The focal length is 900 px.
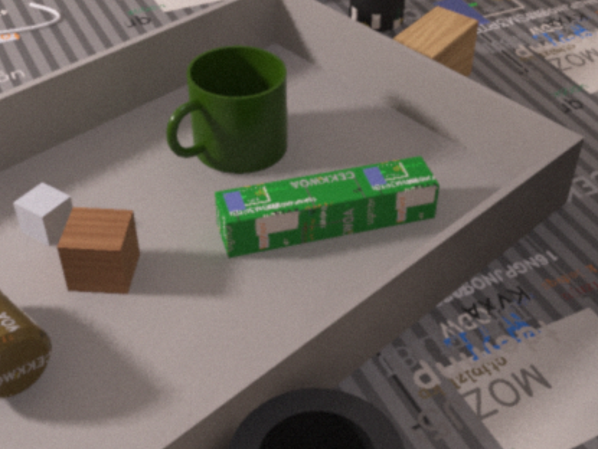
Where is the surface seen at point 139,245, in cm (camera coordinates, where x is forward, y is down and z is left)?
(77.8, 1.8, 13.6)

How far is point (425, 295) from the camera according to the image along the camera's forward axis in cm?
70.2

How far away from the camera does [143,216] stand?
806 mm

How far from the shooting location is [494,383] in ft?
2.19

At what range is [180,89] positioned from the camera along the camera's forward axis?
3.148ft

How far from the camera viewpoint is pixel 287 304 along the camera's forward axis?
28.57 inches

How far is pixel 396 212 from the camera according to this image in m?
0.79

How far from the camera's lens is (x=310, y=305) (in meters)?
0.72

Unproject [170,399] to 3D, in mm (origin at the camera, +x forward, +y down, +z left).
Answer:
(654, 127, 93)

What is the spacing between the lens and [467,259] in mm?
727

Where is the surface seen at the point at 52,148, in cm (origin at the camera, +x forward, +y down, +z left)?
(88.0, -7.2, 23.6)

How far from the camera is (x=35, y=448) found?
624 mm
